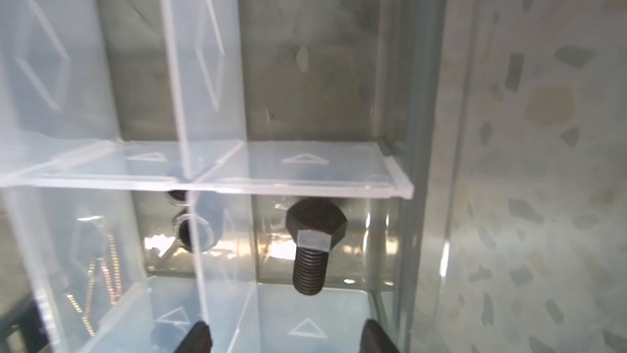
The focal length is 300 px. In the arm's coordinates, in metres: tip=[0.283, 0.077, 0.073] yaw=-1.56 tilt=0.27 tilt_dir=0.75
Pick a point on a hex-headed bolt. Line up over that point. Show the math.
Hex-headed bolt: at (317, 222)
Going straight down, the gripper lands at: (301, 260)
Offset right in the picture ≈ 0.006 m
Offset up in the picture ≈ 0.016 m
Picture right, in the arm's axes = (cos(yaw), sin(yaw)) = (cos(-1.56), sin(-1.56)) = (0.011, -1.000)
Picture up, in the arm's axes = (-sin(yaw), cos(yaw)) = (1.000, 0.011)
Move = offset right × picture right + offset up × picture up = 0.006 × (0.011, -1.000) + 0.016 × (1.000, 0.011) = (0.016, -0.006) m
New position = tip + move = (0.283, 0.077) + (0.016, -0.006) = (0.299, 0.071) m
Distance to move = √(0.016² + (-0.006)²) = 0.017 m
Already lined up (within 0.02 m)? 0.017 < 0.02, so yes
